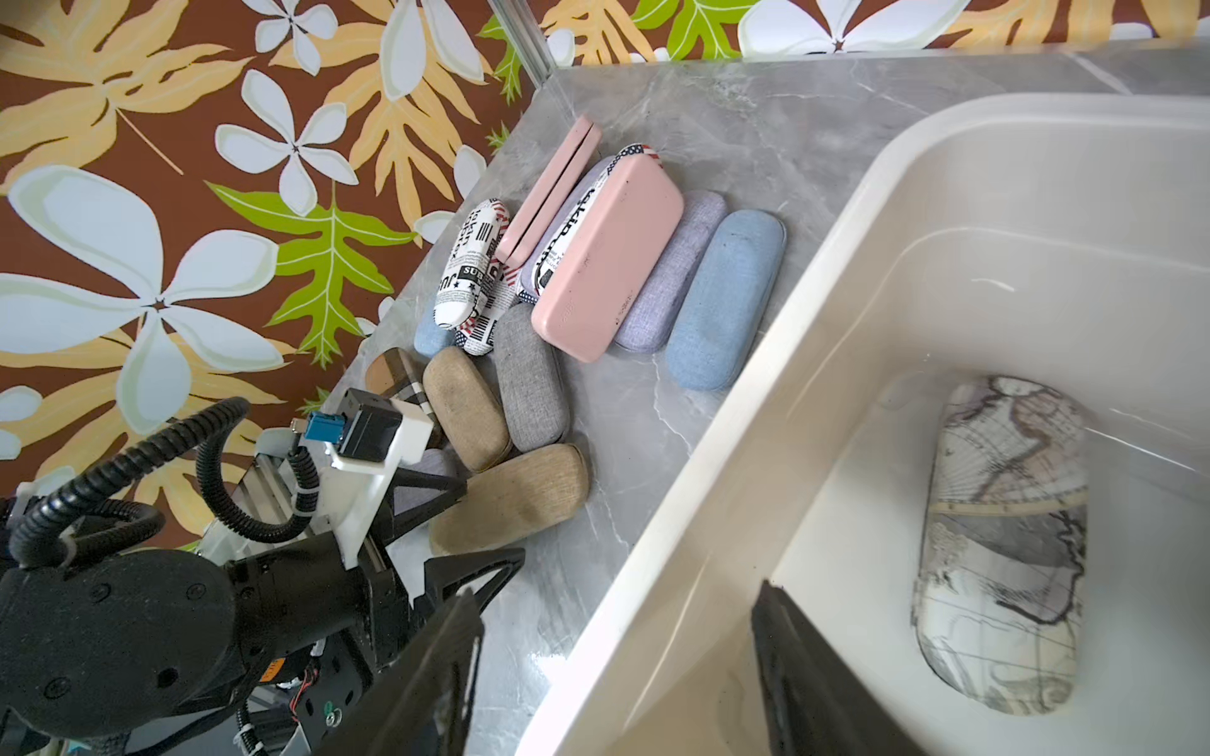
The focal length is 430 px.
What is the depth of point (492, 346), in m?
0.477
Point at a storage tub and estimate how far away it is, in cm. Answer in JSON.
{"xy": [1014, 253], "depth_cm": 19.3}
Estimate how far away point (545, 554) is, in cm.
36.5
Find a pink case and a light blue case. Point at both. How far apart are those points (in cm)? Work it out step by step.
Pink case: at (602, 271), depth: about 35.4 cm
Light blue case: at (712, 337), depth: about 34.2 cm
Gap in the image plane: about 10.2 cm
Depth gap = 35.4 - 34.2 = 1.2 cm
Straight-line distance = sqrt(gap in the image plane^2 + depth gap^2) = sqrt(10.2^2 + 1.2^2) = 10.3 cm
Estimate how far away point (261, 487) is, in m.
0.582
